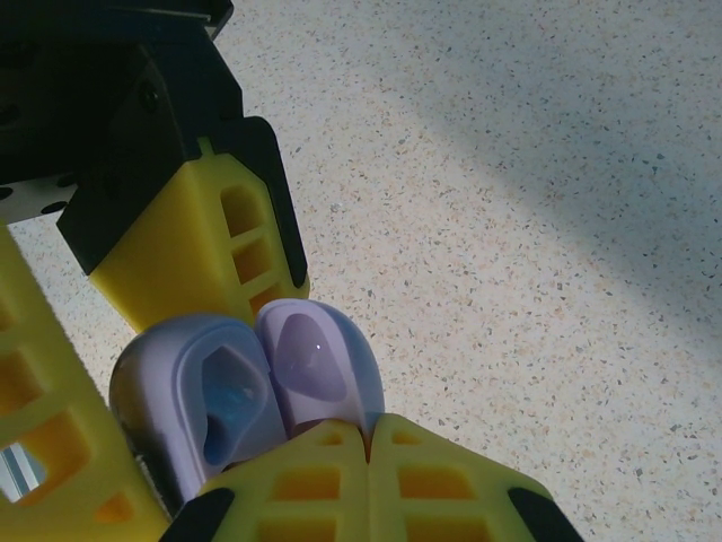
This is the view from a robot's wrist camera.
Give the depth of the point at [403, 123] relative to the camera. [cm] Roughly is fine. Reply in plain English.
The point at [403, 123] is at a depth of 34 cm.

Depth-wise, how much farther is the point at [247, 271] than the point at [119, 438]? [cm] Roughly is fine. Reply in plain English.
The front-to-back separation from the point at [119, 438] back to the point at [247, 271] is 3 cm.

So how far away from us is the point at [696, 150] in this picture? [cm] Roughly is fine. Reply in plain English.
The scene depth at the point at [696, 150] is 27 cm.

